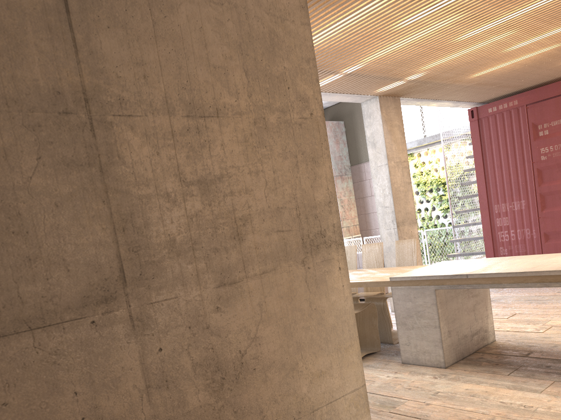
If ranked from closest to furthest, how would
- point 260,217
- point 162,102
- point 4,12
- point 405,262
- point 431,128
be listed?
point 4,12, point 162,102, point 260,217, point 405,262, point 431,128

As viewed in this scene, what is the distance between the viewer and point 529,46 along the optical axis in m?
6.43

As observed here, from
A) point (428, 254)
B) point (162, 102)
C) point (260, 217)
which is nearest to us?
point (162, 102)

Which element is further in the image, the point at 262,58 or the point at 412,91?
the point at 412,91

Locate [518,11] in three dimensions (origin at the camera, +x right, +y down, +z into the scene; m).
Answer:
(2.31, -1.90, 5.17)

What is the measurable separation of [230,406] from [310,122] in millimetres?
1923

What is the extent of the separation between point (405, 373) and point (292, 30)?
3195 mm

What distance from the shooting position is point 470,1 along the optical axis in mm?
4711

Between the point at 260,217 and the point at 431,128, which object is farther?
the point at 431,128

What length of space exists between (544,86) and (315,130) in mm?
6823

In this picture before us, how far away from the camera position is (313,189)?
3.40 metres

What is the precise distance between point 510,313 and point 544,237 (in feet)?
9.93

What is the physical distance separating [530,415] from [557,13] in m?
4.12

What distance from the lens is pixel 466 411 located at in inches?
140

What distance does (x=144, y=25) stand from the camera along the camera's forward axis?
2.76m

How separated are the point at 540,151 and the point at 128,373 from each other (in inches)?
331

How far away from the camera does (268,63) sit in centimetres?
329

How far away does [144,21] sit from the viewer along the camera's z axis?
276cm

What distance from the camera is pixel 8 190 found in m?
2.19

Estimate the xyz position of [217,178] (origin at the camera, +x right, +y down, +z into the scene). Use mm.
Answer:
(-361, -177, 2913)

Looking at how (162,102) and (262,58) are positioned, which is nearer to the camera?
(162,102)

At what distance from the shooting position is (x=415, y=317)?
15.8 ft

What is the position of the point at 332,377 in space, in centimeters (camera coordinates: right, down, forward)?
(35, 115, 328)
